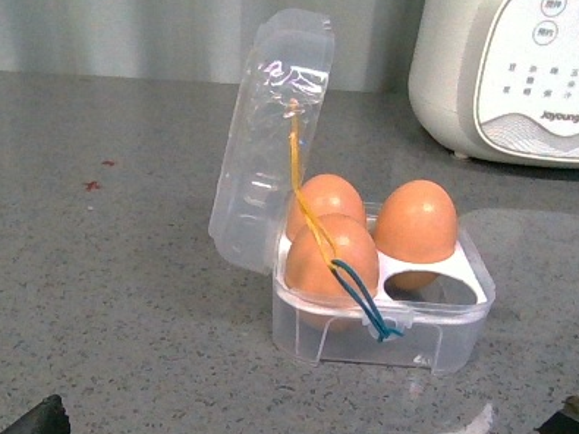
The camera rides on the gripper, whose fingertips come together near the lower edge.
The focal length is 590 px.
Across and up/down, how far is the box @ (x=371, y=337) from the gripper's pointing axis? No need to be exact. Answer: 4 cm to the right and 8 cm down
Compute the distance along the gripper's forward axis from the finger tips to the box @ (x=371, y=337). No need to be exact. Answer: 14 cm
